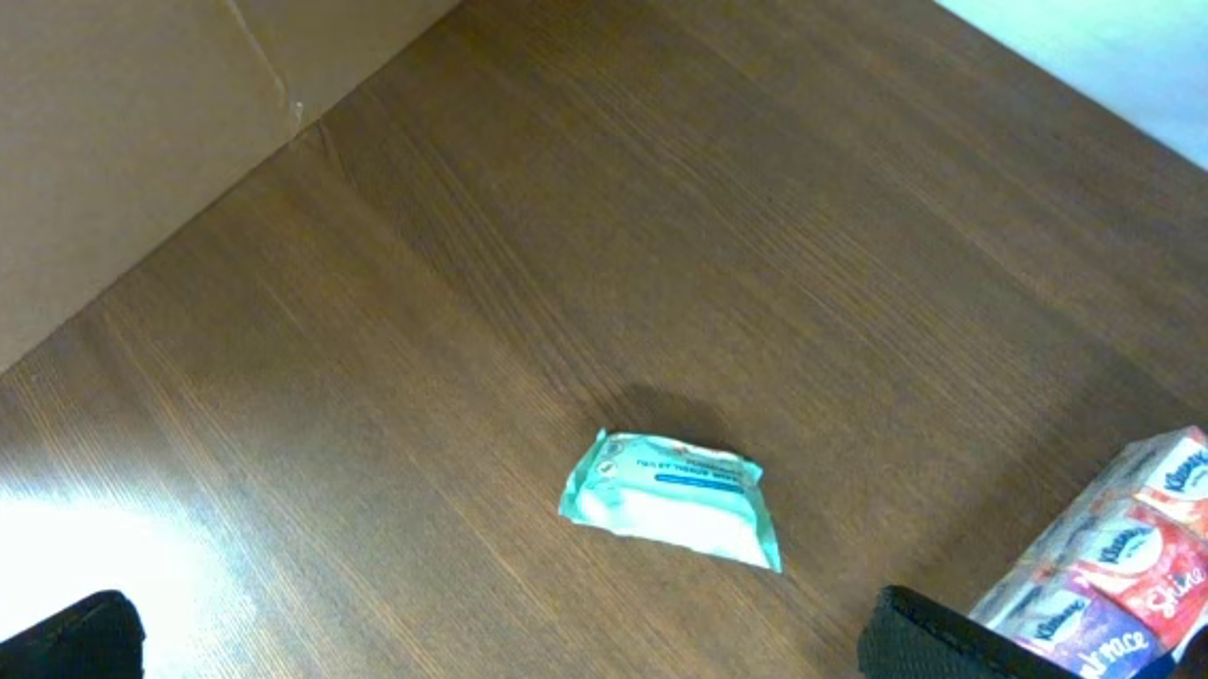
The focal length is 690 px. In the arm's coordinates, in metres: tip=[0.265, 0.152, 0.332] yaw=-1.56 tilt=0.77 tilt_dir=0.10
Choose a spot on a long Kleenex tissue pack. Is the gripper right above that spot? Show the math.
Long Kleenex tissue pack: at (1096, 603)
Spot straight below the gripper: (576, 612)
Offset right in the image ~ 0.260 m
Offset up in the image ~ 0.005 m
Image right, in the arm's axes = (cos(yaw), sin(yaw)) = (cos(-1.56), sin(-1.56)) = (0.011, -1.000)
Image up, in the arm's axes = (-sin(yaw), cos(yaw)) = (1.000, 0.011)
Move = offset right * image right + offset up * image up = 0.260 * (0.011, -1.000) + 0.005 * (1.000, 0.011) = (0.008, -0.260) m
New position = tip + move = (0.265, 0.152) + (0.008, -0.260) = (0.273, -0.108) m
Distance to move = sqrt(0.008**2 + (-0.260)**2) = 0.260 m
Lined up (within 0.02 m)? 0.260 >= 0.02, so no
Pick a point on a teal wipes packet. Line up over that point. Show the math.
Teal wipes packet: at (665, 490)
Spot straight below the gripper: (576, 612)
Offset right in the image ~ 0.053 m
Offset up in the image ~ 0.066 m
Image right, in the arm's axes = (cos(yaw), sin(yaw)) = (cos(-1.56), sin(-1.56)) = (0.011, -1.000)
Image up, in the arm's axes = (-sin(yaw), cos(yaw)) = (1.000, 0.011)
Move = offset right * image right + offset up * image up = 0.053 * (0.011, -1.000) + 0.066 * (1.000, 0.011) = (0.067, -0.052) m
New position = tip + move = (0.265, 0.152) + (0.067, -0.052) = (0.332, 0.100) m
Distance to move = sqrt(0.067**2 + (-0.052)**2) = 0.085 m
Lined up to begin with (within 0.02 m)? 0.085 >= 0.02, so no
